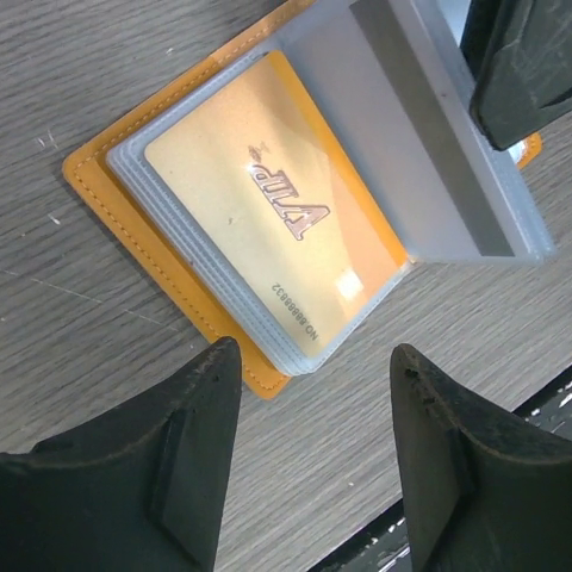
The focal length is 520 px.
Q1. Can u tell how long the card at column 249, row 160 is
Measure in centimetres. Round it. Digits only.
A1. 9

